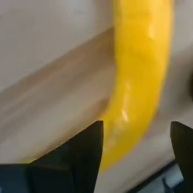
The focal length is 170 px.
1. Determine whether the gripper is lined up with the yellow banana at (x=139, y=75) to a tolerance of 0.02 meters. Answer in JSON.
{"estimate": false}
